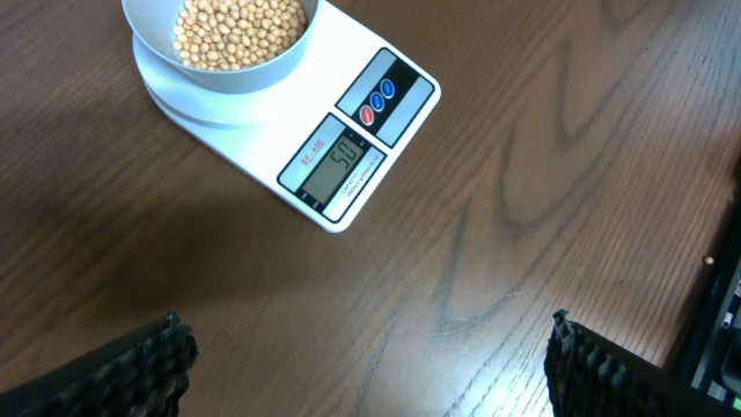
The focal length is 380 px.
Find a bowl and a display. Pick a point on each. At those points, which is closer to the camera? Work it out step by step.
Bowl: pixel (151, 27), depth ≈ 23.2 cm
Display: pixel (343, 156), depth ≈ 28.2 cm
Compare the depths: 23.2 < 28.2
Closer: bowl
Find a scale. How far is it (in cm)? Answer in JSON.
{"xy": [315, 133], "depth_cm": 28.0}
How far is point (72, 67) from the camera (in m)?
0.292
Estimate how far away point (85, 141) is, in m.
0.280
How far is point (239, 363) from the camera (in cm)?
25.9
